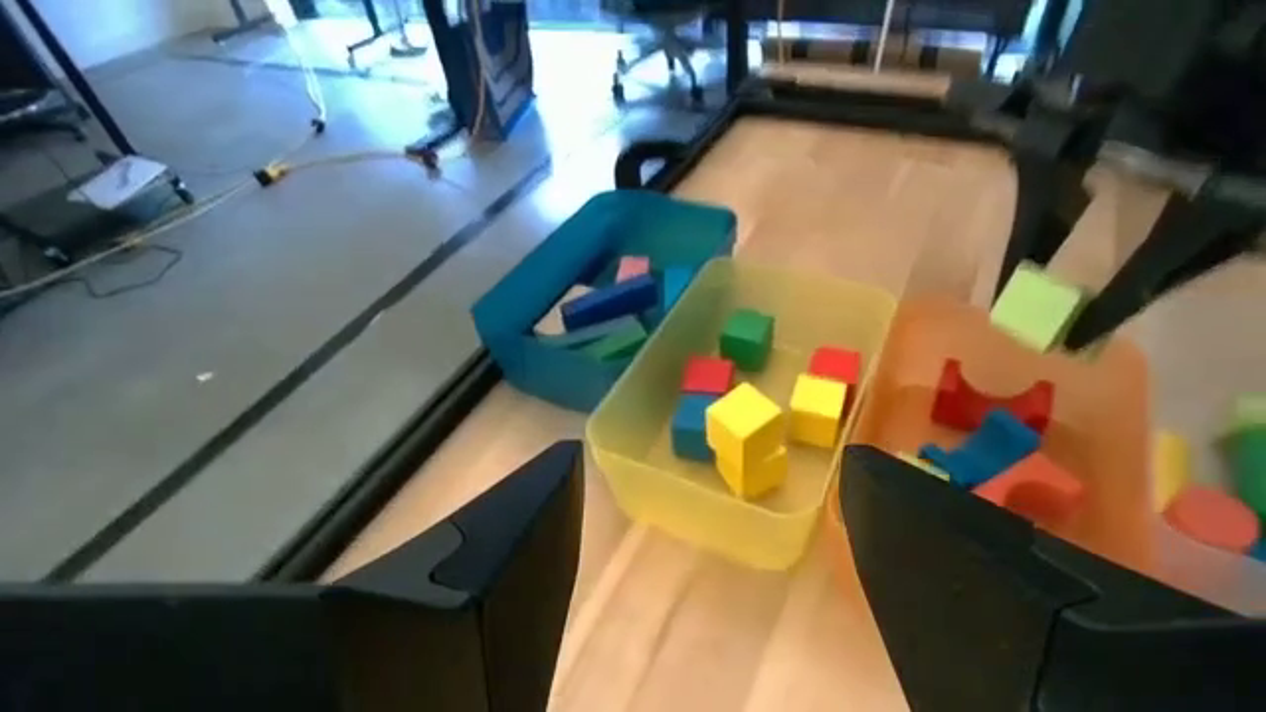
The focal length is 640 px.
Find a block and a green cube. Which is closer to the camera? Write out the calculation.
Block: pixel (819, 396), depth ~ 38.6 cm
Green cube: pixel (748, 325), depth ~ 44.0 cm
Compare the depths: 38.6 < 44.0
Answer: block
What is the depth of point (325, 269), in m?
2.216
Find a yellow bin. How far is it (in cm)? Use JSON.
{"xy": [833, 313], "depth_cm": 42.7}
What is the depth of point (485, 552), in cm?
6.7
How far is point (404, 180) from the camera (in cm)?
265.4
